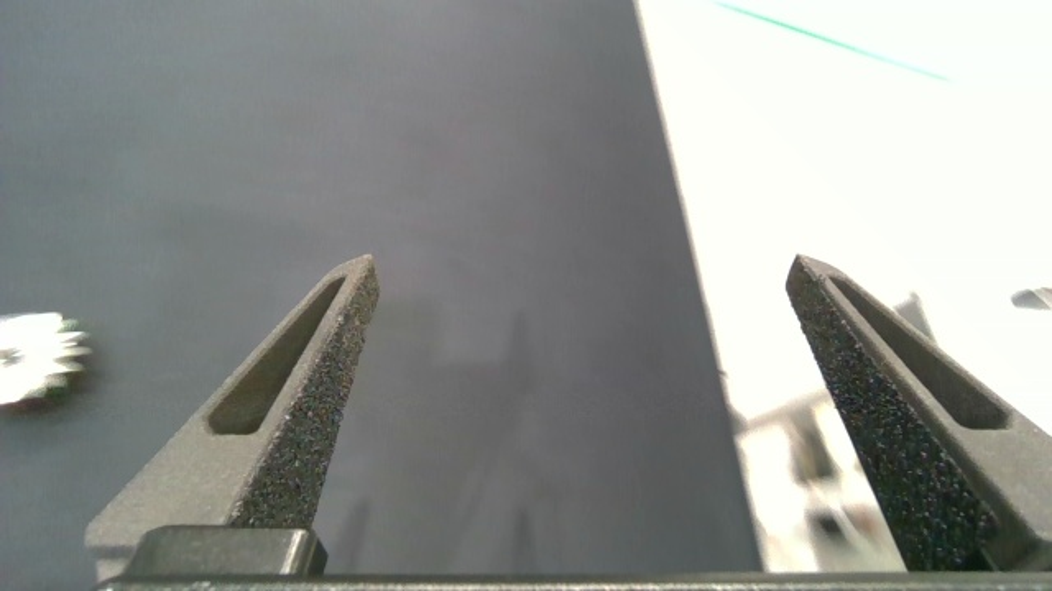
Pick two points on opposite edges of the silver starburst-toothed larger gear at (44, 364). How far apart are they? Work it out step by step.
Physical size: about 4.5 cm
Endpoints: (44, 314), (44, 396)
Apparent size = 396 - 314 = 82 px
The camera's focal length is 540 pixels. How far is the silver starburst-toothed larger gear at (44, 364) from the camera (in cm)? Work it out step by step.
Depth = focal length * physical size / apparent size = 540 * 4.5 / 82 = 29.6 cm
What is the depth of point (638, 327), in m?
0.436
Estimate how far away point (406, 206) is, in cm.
42.6
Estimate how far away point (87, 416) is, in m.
0.299
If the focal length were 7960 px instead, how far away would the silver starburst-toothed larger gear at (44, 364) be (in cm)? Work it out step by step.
Depth = focal length * physical size / apparent size = 7960 * 4.5 / 82 = 436.8 cm
